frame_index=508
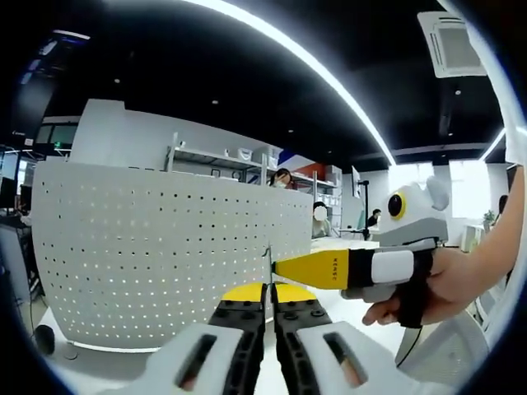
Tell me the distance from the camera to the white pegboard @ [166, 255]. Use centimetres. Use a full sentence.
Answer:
The distance between the lens and the white pegboard @ [166, 255] is 25.8 centimeters.
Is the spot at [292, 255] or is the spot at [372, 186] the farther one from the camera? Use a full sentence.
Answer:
Of the spot at [292, 255] and the spot at [372, 186], the one with the larger depth is the spot at [372, 186].
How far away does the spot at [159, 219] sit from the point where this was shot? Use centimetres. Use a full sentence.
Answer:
The spot at [159, 219] has a depth from the camera of 25.4 centimeters.
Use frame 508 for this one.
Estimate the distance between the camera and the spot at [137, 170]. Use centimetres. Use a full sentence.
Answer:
The distance between the lens and the spot at [137, 170] is 22.7 centimeters.
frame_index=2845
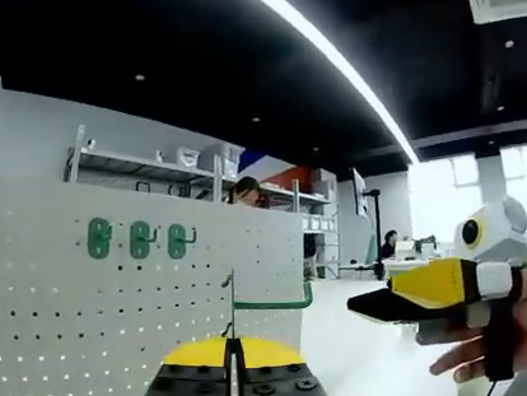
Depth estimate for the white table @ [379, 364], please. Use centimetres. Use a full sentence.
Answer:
The white table @ [379, 364] lies at roughly 52.8 centimeters from the camera.
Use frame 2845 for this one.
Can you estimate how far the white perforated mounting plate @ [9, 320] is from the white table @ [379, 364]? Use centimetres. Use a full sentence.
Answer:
Measured in 3D, the distance from the white table @ [379, 364] to the white perforated mounting plate @ [9, 320] is 71.9 centimeters.
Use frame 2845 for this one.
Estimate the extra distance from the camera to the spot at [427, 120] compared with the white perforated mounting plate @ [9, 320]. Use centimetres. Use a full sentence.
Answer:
The spot at [427, 120] sits deeper in the scene than the white perforated mounting plate @ [9, 320], by 363.7 centimeters.
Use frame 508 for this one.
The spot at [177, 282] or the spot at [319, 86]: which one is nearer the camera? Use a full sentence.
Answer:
Weighing the spot at [177, 282] against the spot at [319, 86] for camera distance, the nearer is the spot at [177, 282].
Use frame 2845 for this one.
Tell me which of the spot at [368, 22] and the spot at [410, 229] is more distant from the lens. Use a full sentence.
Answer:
Between the spot at [368, 22] and the spot at [410, 229], the one lying at greater depth is the spot at [410, 229].
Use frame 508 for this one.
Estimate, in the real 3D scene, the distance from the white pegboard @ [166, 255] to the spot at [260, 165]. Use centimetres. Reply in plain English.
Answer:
Straight-line distance, the white pegboard @ [166, 255] to the spot at [260, 165]: 268.3 centimeters.
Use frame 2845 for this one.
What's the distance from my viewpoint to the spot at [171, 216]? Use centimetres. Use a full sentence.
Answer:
The spot at [171, 216] lies at roughly 32.4 centimeters from the camera.
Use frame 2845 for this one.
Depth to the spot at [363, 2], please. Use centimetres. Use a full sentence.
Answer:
The z-distance from the camera to the spot at [363, 2] is 174.9 centimeters.
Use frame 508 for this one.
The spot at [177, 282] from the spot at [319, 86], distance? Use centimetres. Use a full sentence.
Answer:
The estimated distance from the spot at [319, 86] to the spot at [177, 282] is 272.8 centimeters.
